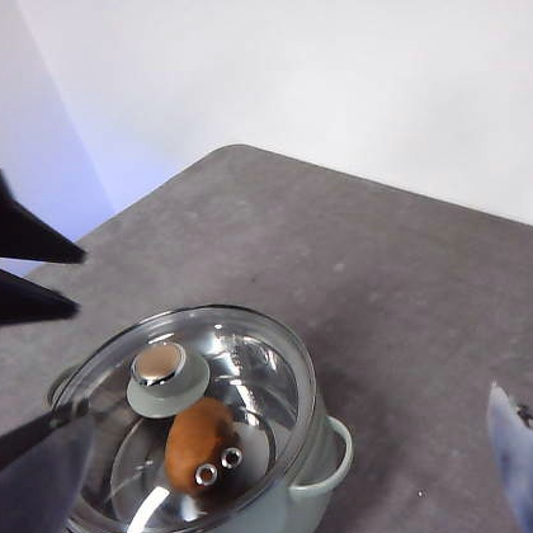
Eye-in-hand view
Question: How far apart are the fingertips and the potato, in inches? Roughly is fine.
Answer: 15 inches away.

